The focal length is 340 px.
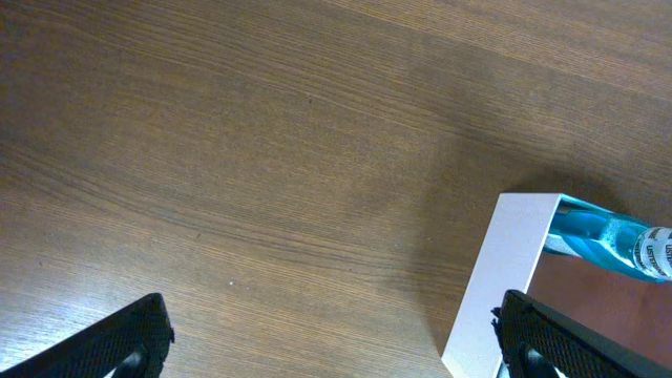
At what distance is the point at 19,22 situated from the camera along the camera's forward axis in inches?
13.82

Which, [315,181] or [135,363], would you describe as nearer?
[135,363]

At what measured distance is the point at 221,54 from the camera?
358 mm

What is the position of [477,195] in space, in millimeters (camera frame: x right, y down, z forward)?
(151, 7, 366)

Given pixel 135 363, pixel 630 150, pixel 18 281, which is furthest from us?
pixel 630 150

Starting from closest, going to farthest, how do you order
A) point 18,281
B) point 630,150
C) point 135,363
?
point 135,363 → point 18,281 → point 630,150

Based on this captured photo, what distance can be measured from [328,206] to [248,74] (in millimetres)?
163

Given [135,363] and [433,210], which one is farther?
[433,210]

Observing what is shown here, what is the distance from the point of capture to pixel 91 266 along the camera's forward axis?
34.7cm

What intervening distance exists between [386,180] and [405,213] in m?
0.04

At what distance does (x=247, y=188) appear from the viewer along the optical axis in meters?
0.35

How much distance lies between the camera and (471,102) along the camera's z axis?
14.48 inches

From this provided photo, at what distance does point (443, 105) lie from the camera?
1.202 feet

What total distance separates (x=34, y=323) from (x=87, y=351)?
0.40m

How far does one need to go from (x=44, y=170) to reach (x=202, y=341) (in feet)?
0.79

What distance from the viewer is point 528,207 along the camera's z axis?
0.31 meters

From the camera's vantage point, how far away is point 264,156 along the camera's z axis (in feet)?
1.17

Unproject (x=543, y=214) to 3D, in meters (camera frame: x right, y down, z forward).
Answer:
(0.172, 0.021, 0.283)

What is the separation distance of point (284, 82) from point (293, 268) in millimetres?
195

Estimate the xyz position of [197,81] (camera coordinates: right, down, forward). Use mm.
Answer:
(-146, -113, 356)

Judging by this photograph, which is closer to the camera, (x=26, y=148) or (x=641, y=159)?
(x=26, y=148)

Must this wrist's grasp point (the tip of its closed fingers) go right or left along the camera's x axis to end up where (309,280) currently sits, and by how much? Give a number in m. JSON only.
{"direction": "left", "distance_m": 0.028}

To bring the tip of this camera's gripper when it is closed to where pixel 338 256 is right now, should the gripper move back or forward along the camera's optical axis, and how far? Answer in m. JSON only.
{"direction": "forward", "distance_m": 0.263}

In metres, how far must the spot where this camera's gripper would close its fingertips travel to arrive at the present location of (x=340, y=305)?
0.28

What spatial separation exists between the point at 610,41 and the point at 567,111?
9.5 cm

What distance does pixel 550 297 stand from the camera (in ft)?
1.20

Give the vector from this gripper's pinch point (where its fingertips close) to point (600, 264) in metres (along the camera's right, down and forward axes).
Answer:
(0.195, 0.021, 0.153)
